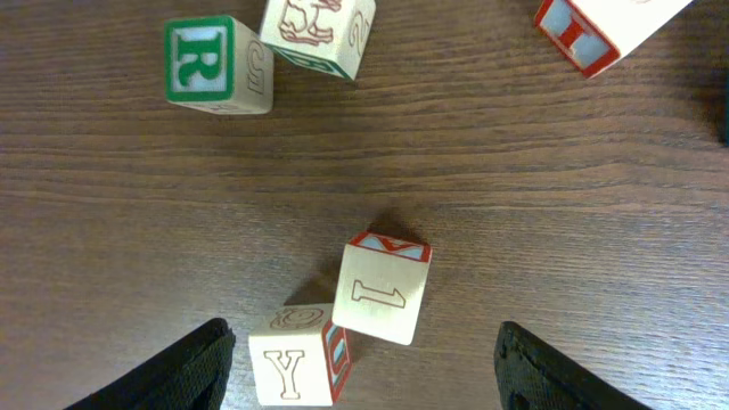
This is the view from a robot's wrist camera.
The separation between the fingertips and the pale block @ (219,60) measures 10.9 cm.
